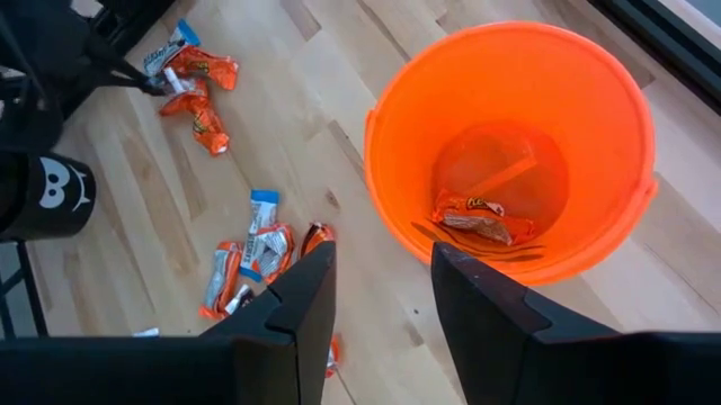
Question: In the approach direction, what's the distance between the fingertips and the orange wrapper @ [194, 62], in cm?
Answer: 35.7

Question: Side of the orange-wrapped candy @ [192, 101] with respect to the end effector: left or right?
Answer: left

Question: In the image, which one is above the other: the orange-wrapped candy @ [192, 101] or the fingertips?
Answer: The orange-wrapped candy @ [192, 101].

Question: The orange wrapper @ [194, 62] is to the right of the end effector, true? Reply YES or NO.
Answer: NO.

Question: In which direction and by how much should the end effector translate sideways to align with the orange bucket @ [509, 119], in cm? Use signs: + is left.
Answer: -11.2

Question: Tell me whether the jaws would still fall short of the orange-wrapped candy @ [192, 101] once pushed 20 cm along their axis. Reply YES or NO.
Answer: YES.

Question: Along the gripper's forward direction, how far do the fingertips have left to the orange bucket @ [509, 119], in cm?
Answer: 20.5

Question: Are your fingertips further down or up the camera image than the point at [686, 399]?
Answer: Up.

